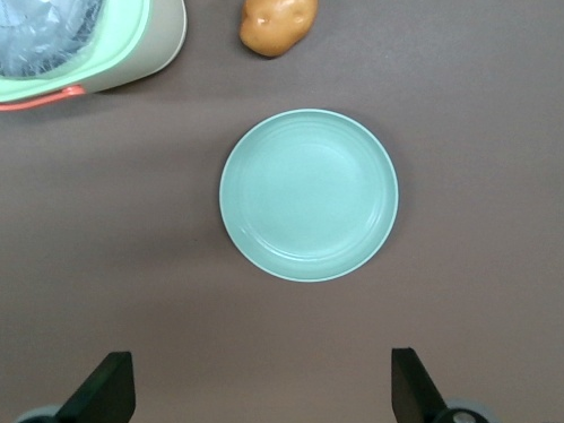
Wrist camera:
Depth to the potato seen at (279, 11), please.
about 16 in
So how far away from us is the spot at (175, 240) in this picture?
about 21 in
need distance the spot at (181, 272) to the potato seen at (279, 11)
about 13 in
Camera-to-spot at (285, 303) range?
about 22 in
